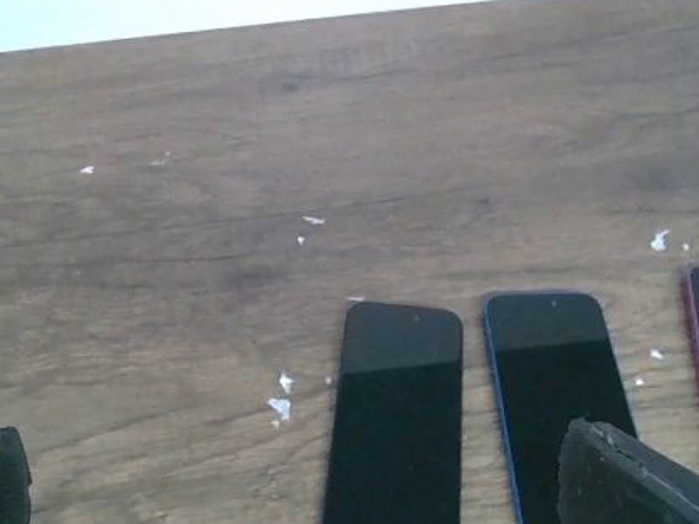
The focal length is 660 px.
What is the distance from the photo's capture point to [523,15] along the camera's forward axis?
1.987 ft

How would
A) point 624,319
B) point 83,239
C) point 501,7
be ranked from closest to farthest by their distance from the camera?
point 624,319, point 83,239, point 501,7

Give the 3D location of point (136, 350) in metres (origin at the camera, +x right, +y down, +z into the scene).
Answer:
(-0.135, 0.056, 0.410)

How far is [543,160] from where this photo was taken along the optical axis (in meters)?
0.504

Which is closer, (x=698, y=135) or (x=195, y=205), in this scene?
(x=195, y=205)

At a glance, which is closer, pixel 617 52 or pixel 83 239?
pixel 83 239

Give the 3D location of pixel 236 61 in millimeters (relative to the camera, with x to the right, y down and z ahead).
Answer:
(-101, -178, 569)

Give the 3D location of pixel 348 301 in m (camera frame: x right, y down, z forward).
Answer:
(-0.001, 0.025, 0.433)

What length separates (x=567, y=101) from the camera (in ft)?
1.773

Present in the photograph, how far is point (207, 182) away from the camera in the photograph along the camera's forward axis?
49.0cm

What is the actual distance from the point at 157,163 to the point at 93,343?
156mm

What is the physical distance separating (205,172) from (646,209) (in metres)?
0.319

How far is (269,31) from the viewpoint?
59.4 cm

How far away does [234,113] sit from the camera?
53.2 cm

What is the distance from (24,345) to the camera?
0.410 m

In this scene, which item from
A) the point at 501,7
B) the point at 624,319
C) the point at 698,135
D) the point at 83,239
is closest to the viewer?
the point at 624,319

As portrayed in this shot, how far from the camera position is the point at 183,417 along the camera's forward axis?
1.268 feet

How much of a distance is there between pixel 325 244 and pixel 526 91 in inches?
8.85

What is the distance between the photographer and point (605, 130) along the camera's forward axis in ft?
1.712

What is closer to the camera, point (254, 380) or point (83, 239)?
point (254, 380)

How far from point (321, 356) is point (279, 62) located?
0.284 m

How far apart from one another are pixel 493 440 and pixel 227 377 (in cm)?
15.9

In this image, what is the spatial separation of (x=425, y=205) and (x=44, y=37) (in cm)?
38.8
